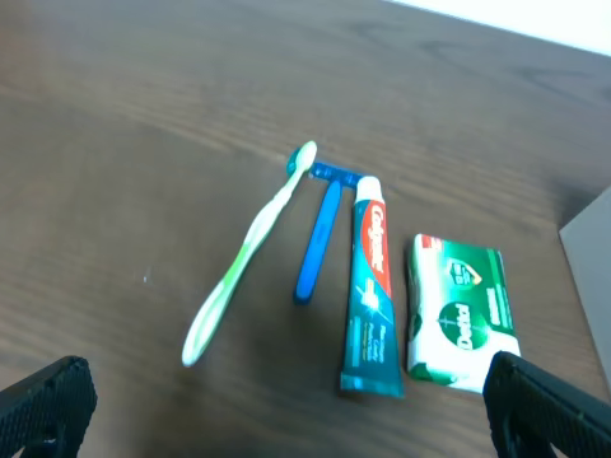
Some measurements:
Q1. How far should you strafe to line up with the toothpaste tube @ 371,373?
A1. Right: 1.9 inches.

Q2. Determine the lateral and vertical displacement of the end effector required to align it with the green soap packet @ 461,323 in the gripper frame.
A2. Right: 3.9 inches, then down: 2.8 inches.

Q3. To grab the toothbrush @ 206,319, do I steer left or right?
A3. Left.

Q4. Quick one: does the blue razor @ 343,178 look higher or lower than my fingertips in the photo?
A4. Higher.

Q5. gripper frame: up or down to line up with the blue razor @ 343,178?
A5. Down.

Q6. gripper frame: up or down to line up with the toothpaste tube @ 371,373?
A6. Down.

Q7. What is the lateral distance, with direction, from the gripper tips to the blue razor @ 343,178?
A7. Right: 1.8 inches.

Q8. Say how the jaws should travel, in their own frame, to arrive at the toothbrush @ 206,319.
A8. Left: 1.5 inches, then down: 2.7 inches, then forward: 4.2 inches.

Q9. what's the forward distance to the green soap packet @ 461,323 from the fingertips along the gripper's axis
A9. Roughly 4.2 inches.

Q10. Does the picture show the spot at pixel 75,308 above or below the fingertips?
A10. Above.

